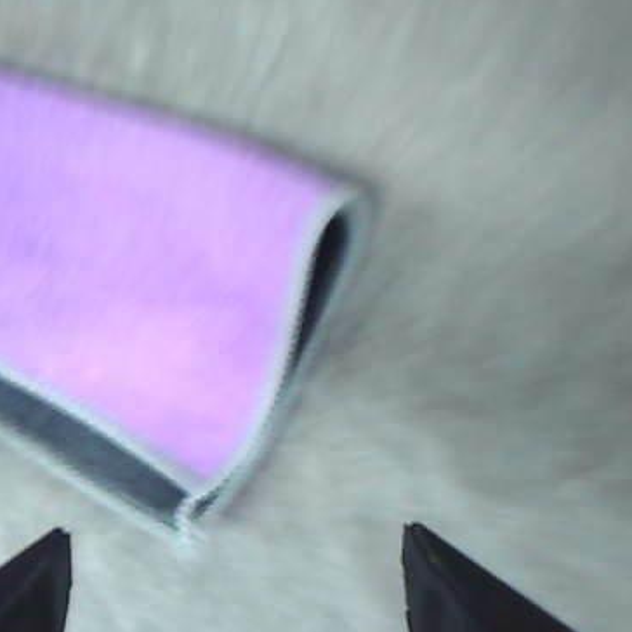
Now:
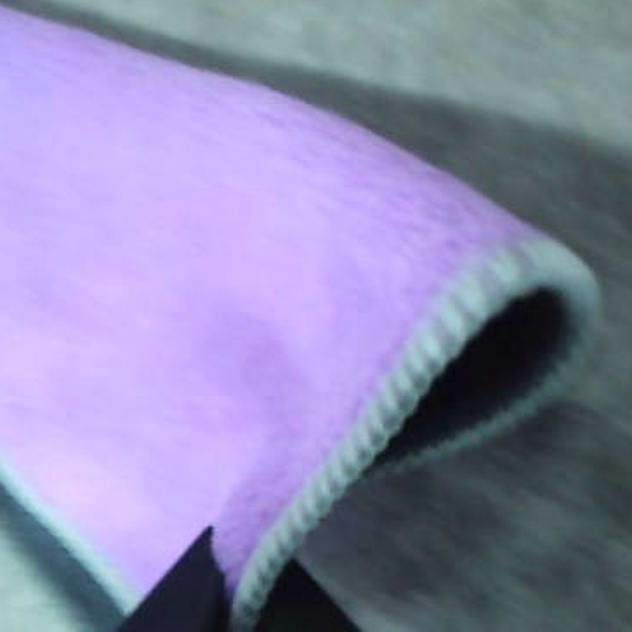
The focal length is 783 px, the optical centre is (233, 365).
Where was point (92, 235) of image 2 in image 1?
[71, 204]
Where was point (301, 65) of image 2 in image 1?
[206, 110]
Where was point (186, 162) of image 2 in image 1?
[142, 156]
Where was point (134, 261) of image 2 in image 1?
[102, 217]
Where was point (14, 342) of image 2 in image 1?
[5, 278]
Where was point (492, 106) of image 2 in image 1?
[307, 131]
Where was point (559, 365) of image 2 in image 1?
[341, 245]
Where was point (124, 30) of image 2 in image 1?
[91, 89]
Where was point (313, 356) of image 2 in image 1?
[220, 250]
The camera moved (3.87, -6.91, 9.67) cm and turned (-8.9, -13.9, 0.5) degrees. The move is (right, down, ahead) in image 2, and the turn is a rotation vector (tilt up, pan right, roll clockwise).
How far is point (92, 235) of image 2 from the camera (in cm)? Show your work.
Same point in image 1: (71, 204)
Lens distortion: small
With the camera's turn undone = (71, 204) rotated by (8.9, 13.9, -0.5) degrees = (259, 77)
Disparity in x = 259 - 92 = 167 px
Pixels from centre = 259 - 233 = 26 px
Depth = (focal length · move right - pixels from centre · move ahead) / disparity = (783 · 3.87 - 26 · 9.67) / 167 = (3030.21 - 251.42) / 167 = 2778.79 / 167 = 16.6 cm
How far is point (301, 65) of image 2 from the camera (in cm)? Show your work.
Same point in image 1: (206, 110)
Lens distortion: small
With the camera's turn undone = (206, 110) rotated by (8.9, 13.9, -0.5) degrees = (400, -42)
Disparity in y = -42 - 65 = -107 px
Pixels from centre = -42 - 365 = -407 px
Depth = (focal length · move down - pixels from centre · move ahead) / disparity = (783 · (-6.91) - (-407) · 9.67) / (-107) = (-5410.53 - (-3935.69)) / (-107) = -1474.84 / (-107) = 13.8 cm
